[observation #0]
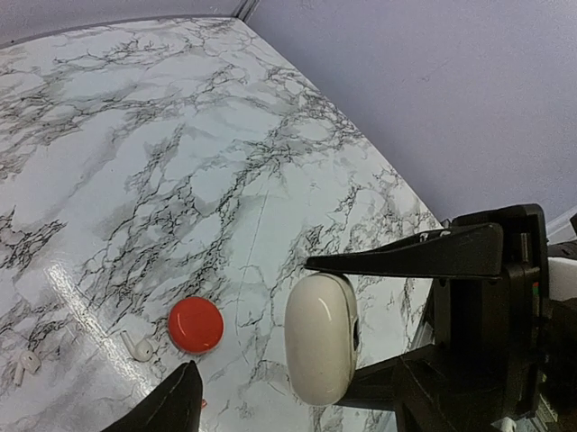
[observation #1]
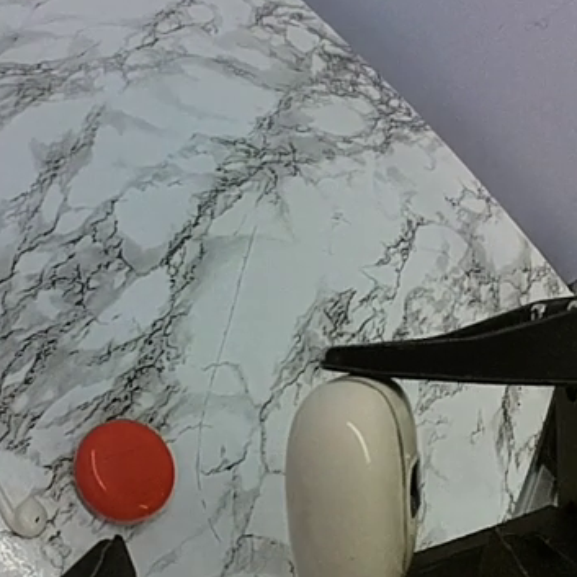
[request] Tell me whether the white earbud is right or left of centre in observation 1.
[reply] left
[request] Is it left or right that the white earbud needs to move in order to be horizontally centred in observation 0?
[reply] right
